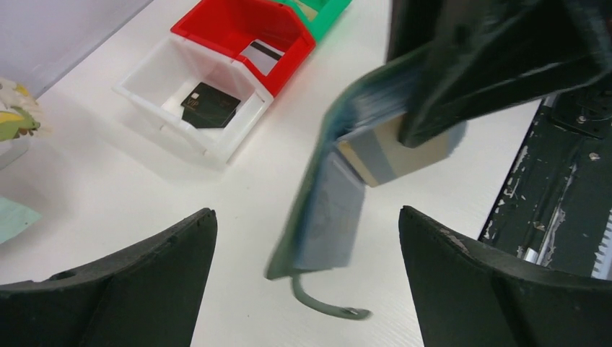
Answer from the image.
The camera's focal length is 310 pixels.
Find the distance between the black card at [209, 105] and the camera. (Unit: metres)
0.487 metres
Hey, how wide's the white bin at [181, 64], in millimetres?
124 millimetres
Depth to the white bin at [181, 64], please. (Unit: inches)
19.2 inches
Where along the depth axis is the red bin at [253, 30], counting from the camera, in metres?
0.531 metres
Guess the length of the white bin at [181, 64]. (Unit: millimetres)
183 millimetres
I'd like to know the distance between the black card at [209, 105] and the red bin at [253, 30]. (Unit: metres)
0.156 metres
